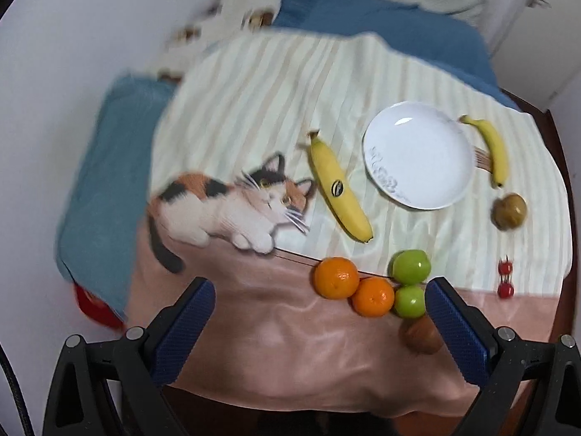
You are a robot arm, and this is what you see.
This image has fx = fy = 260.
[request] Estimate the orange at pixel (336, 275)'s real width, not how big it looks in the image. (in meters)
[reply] about 0.064m
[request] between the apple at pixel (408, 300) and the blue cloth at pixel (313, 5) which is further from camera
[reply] the blue cloth
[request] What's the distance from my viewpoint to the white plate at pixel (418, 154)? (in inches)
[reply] about 15.5in
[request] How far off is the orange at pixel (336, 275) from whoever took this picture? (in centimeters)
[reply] about 33.8cm
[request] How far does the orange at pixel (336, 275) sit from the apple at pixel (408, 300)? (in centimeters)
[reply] about 11.6cm
